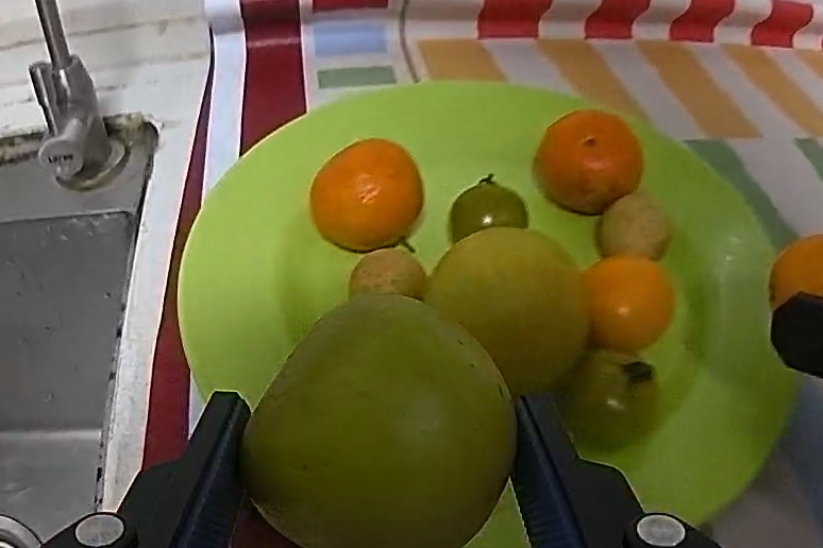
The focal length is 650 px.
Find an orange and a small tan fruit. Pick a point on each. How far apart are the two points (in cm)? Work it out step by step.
Orange: at (365, 197), depth ≈ 21.9 cm
Small tan fruit: at (631, 230), depth ≈ 22.0 cm
Gap across the image ≈ 9.5 cm
Depth gap = 22.0 - 21.9 = 0.1 cm
Straight-line distance = sqrt(gap across the image^2 + depth gap^2) = sqrt(9.5^2 + 0.1^2) = 9.5 cm
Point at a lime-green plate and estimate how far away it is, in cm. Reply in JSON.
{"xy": [258, 273], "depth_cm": 22.0}
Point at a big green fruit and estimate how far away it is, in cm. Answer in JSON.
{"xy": [383, 437], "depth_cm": 9.5}
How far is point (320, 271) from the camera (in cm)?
22.9
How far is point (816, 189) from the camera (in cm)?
28.0
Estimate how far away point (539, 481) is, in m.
0.096
